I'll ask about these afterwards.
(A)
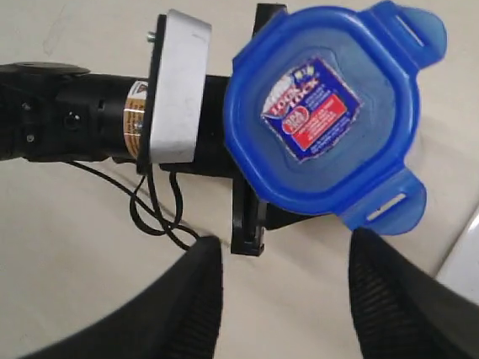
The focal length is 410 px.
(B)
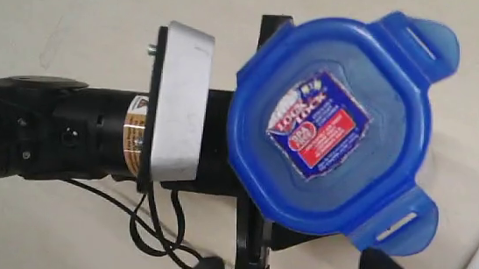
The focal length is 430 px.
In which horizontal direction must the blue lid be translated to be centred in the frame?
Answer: Left.
